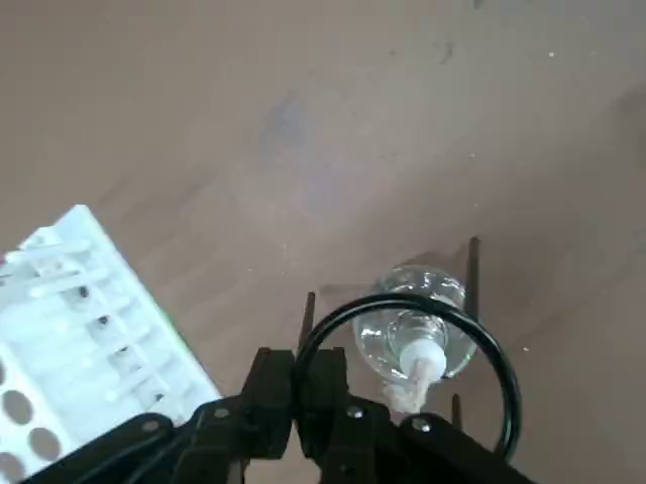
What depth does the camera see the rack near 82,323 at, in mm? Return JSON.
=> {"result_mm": 321}
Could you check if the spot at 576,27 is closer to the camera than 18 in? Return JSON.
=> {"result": true}
